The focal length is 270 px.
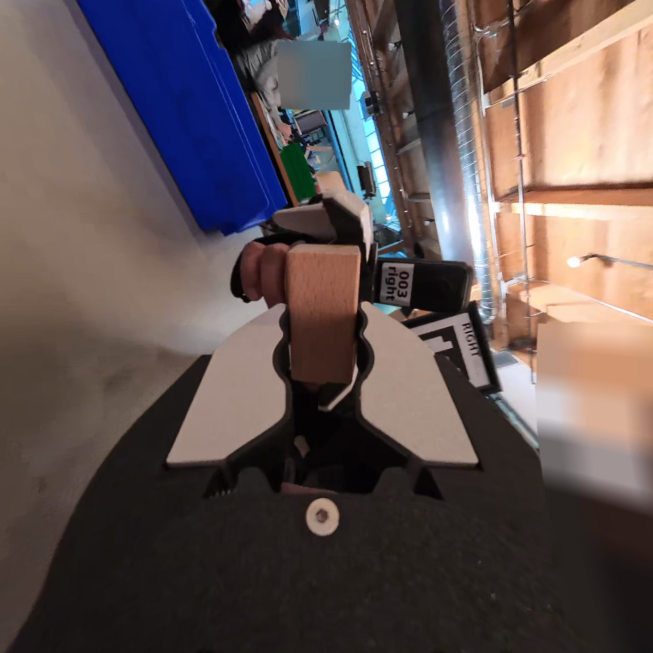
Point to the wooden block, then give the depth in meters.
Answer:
(323, 318), 0.118 meters

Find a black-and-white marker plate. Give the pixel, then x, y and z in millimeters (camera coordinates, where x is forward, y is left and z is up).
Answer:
[455,350], at (725, -342, -63)

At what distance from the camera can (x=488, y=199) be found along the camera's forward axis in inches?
139.48

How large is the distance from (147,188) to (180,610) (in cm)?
35.2

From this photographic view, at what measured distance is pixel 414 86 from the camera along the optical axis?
11.519ft

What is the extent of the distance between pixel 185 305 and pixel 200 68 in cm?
25.5

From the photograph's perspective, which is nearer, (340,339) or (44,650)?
(44,650)

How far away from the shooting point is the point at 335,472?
0.38 meters

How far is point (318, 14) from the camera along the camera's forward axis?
481.2cm

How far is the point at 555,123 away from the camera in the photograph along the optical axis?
286.4 centimetres

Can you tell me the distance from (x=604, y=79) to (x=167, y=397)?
3.89 metres

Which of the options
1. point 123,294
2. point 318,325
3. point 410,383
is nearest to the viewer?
point 410,383

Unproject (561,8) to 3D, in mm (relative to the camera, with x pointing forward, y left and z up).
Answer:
(2403, -2060, 2788)

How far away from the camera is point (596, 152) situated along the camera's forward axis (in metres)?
2.59

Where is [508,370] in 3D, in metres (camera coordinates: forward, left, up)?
(4.272, -2.845, -0.681)

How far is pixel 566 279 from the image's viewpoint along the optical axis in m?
3.46

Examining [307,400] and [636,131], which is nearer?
[307,400]

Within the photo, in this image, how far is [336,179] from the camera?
253.5 cm

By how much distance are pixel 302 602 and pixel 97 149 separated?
33.8 centimetres
